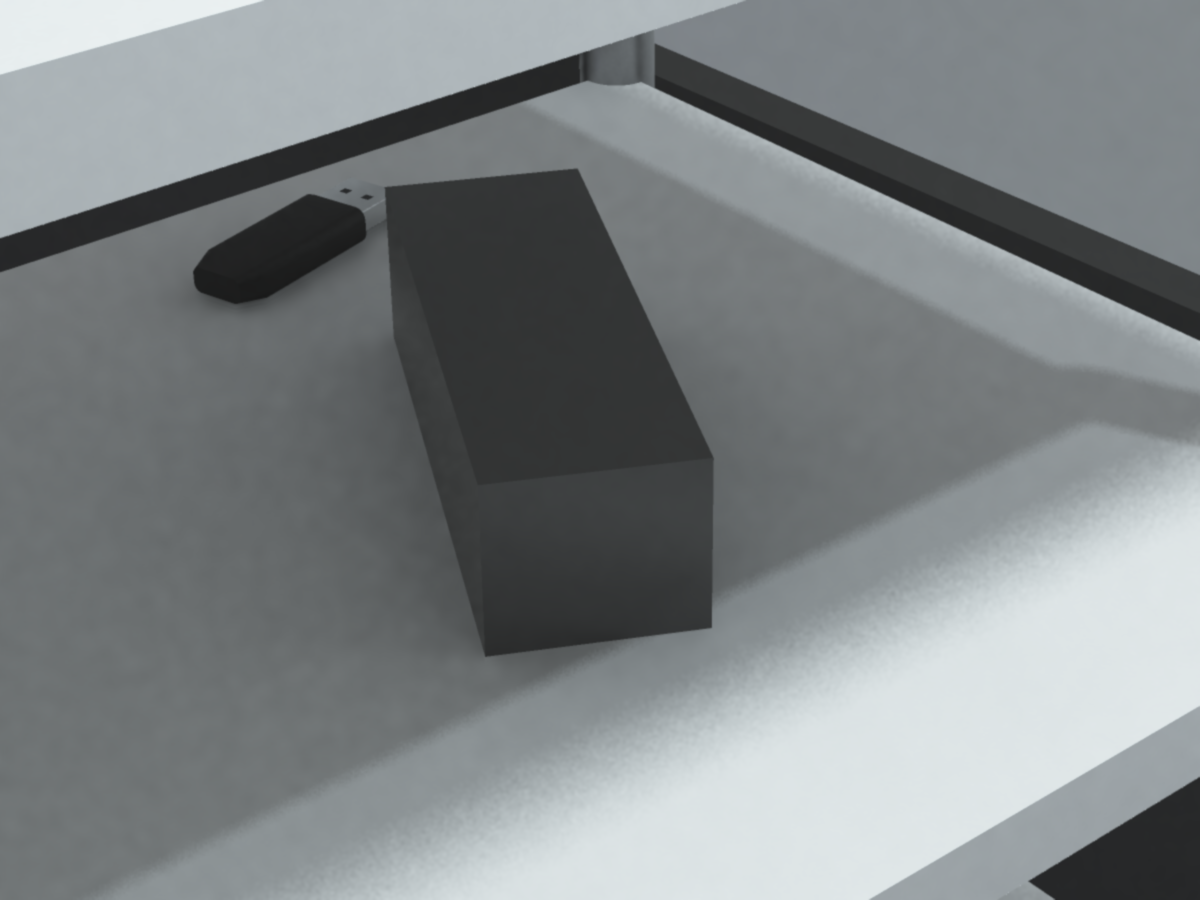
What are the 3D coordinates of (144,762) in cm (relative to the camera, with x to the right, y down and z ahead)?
(-6.3, 4.3, 36.1)

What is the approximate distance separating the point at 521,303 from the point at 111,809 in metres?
0.109

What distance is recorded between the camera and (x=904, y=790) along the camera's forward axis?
354 millimetres

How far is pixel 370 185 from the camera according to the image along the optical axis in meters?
0.509

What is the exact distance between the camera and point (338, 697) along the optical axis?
37.4 cm

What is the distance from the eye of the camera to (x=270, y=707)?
0.372 metres

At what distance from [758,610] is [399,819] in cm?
7.0

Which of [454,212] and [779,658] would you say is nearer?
[779,658]

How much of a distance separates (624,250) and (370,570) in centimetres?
11.7

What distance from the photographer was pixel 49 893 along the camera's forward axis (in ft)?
1.108

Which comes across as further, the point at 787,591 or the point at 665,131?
the point at 665,131

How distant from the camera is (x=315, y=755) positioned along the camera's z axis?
36.2 cm

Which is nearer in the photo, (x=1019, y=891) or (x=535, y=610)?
(x=535, y=610)

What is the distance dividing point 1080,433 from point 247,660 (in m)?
0.146

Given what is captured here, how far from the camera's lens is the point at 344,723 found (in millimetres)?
368

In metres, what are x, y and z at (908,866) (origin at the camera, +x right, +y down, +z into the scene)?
(0.040, 0.054, 0.340)

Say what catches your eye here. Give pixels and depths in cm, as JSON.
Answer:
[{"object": "block", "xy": [548, 415], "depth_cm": 38.3}]

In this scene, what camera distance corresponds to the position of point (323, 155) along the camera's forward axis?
1146mm
